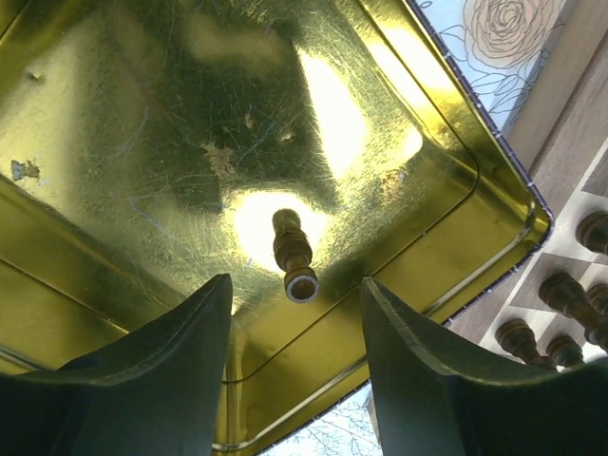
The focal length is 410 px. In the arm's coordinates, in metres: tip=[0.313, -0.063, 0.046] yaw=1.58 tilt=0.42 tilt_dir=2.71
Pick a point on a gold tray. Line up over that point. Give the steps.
Gold tray: pixel (88, 115)
Going straight down, the gripper lands at: (296, 278)
Offset right in the picture ≈ -0.068 m
Offset up in the picture ≈ 0.057 m
Picture right, in the arm's axes = (cos(yaw), sin(yaw)) = (cos(1.58), sin(1.58)) = (-0.009, 1.000)
Picture up, in the arm's axes = (-sin(yaw), cos(yaw)) = (-1.000, -0.009)
Move = offset right × picture right + offset up × picture up = -0.068 × (-0.009, 1.000) + 0.057 × (-1.000, -0.009) = (-0.056, -0.069) m
Goal = tip + move = (0.313, -0.063) + (-0.056, -0.069) = (0.257, -0.132) m
Length of the move = √((-0.056)² + (-0.069)²) = 0.089 m
Lined up to begin with (within 0.02 m)? 0.089 ≥ 0.02, so no
